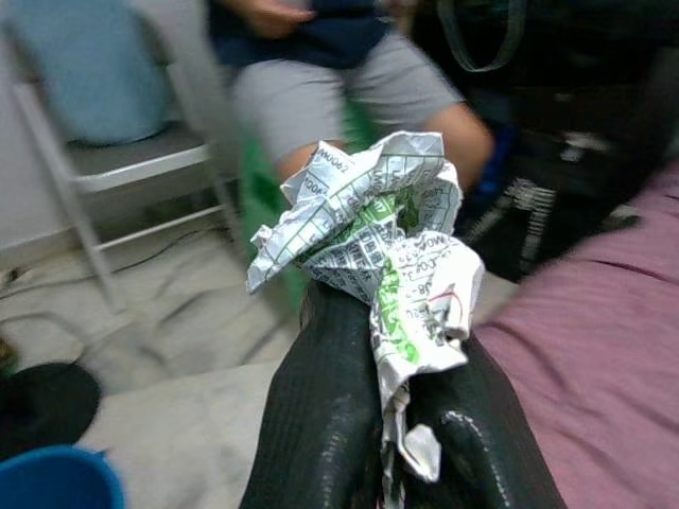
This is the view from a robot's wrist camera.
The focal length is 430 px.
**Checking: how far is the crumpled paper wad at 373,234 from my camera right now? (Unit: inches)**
3.0 inches

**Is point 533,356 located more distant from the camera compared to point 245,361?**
no

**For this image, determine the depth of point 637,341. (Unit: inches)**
18.7 inches

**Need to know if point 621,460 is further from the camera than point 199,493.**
no

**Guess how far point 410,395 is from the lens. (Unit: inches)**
2.4 inches

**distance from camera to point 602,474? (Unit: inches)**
13.7 inches

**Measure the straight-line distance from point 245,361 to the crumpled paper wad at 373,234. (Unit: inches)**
40.4 inches

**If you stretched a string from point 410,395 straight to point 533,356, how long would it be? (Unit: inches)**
17.5 inches

